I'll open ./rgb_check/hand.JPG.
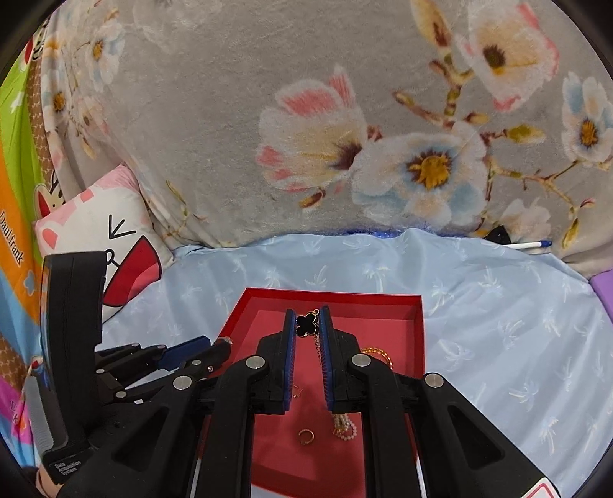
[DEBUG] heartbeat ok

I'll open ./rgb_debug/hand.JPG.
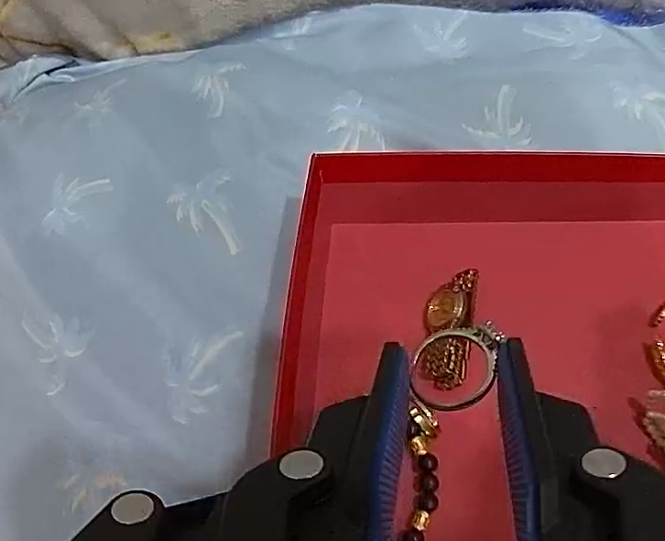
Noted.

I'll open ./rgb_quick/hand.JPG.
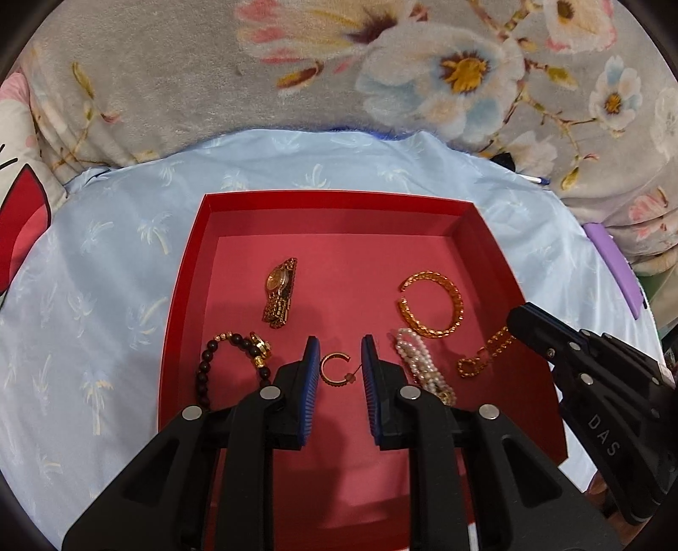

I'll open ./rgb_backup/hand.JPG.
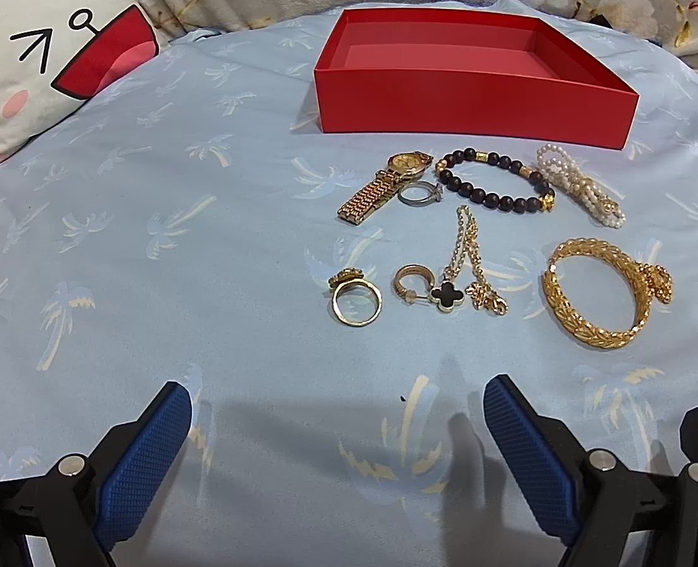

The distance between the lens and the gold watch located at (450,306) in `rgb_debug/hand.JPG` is 24 centimetres.
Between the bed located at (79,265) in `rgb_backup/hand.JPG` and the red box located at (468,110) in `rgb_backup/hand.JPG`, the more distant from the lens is the red box.
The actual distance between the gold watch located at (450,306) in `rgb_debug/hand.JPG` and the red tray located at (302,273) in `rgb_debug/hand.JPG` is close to 7 centimetres.
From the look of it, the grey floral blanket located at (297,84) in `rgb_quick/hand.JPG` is 24 centimetres from the camera.
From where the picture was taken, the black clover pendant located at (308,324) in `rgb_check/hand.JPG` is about 12 centimetres away.
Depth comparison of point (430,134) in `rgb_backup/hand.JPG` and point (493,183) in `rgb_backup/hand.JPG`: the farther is point (430,134) in `rgb_backup/hand.JPG`.
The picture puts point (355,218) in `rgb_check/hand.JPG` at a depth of 40 centimetres.
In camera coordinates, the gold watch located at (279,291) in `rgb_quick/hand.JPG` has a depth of 18 centimetres.
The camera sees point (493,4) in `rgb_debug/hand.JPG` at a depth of 34 centimetres.
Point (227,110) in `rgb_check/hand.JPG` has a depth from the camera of 29 centimetres.
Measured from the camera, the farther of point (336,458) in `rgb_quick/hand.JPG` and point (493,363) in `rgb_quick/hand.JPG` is point (493,363) in `rgb_quick/hand.JPG`.
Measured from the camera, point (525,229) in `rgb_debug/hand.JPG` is 27 centimetres away.
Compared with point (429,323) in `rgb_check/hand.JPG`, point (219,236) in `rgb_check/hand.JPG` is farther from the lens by 24 centimetres.
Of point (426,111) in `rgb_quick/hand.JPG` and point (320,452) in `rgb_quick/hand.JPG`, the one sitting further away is point (426,111) in `rgb_quick/hand.JPG`.
